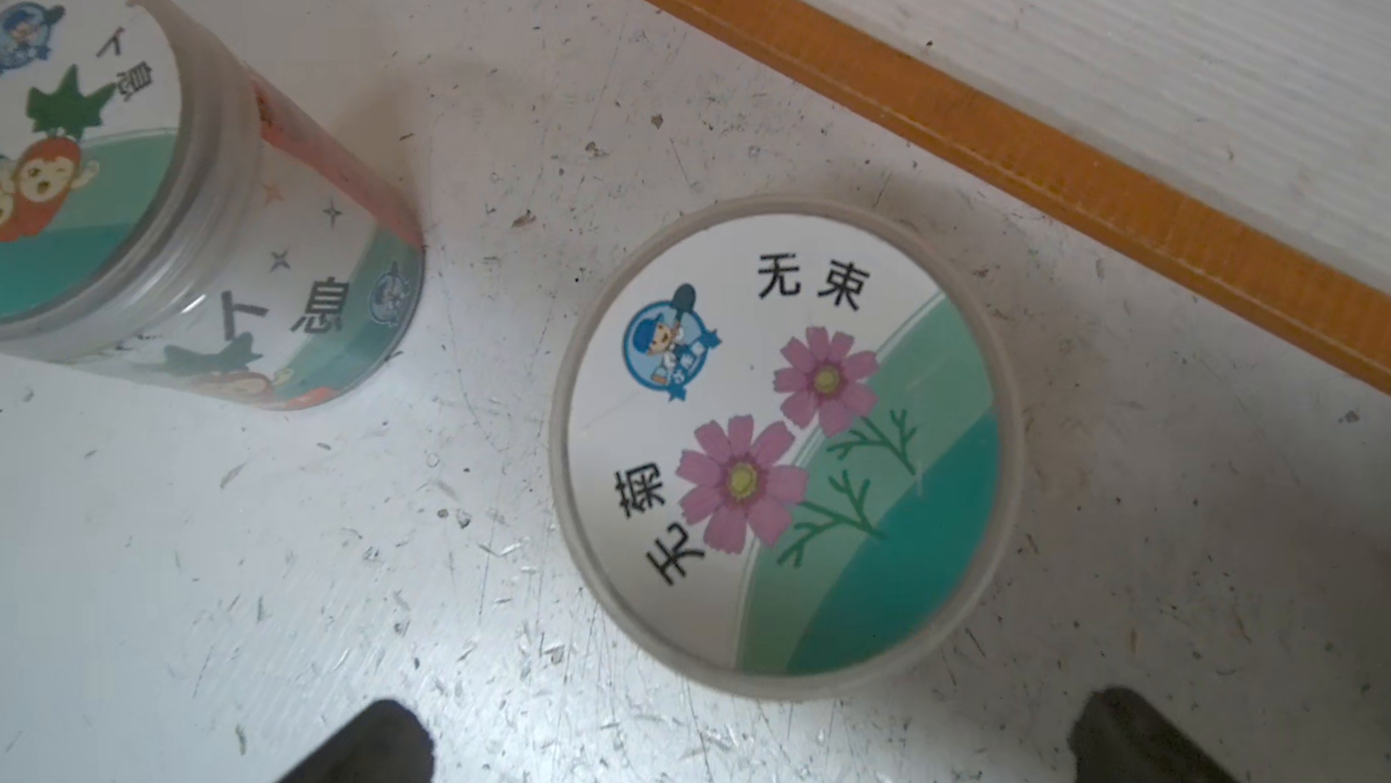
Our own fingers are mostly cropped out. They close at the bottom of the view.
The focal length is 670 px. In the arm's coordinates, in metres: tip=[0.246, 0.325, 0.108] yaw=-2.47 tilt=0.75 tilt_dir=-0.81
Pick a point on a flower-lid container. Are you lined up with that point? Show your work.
Flower-lid container: at (785, 437)
Spot straight below the gripper: (747, 720)
Gap right in the image ≈ 0.007 m
Gap up in the image ≈ 0.042 m
Image right, in the arm's axes = (cos(yaw), sin(yaw)) = (cos(-2.47), sin(-2.47)) = (-0.783, -0.622)
Image up, in the arm's axes = (-sin(yaw), cos(yaw)) = (0.622, -0.783)
Move = gap right * image right + gap up * image up = 0.007 * (-0.783, -0.622) + 0.042 * (0.622, -0.783) = (0.021, -0.037) m
Target = tip + move = (0.246, 0.325) + (0.021, -0.037) = (0.267, 0.288) m
Distance to move = sqrt(0.021^2 + (-0.037)^2) = 0.043 m
Lined up (within 0.02 m)? 0.043 >= 0.02, so no
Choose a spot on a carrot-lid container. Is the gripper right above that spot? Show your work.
Carrot-lid container: at (44, 178)
Spot straight below the gripper: (747, 720)
Gap right in the image ≈ -0.150 m
Gap up in the image ≈ 0.095 m
Image right, in the arm's axes = (cos(yaw), sin(yaw)) = (cos(-2.47), sin(-2.47)) = (-0.783, -0.622)
Image up, in the arm's axes = (-sin(yaw), cos(yaw)) = (0.622, -0.783)
Move = gap right * image right + gap up * image up = -0.150 * (-0.783, -0.622) + 0.095 * (0.622, -0.783) = (0.177, 0.019) m
Target = tip + move = (0.246, 0.325) + (0.177, 0.019) = (0.423, 0.344) m
Distance to move = sqrt(0.177^2 + 0.019^2) = 0.178 m
Lined up (within 0.02 m)? 0.178 >= 0.02, so no
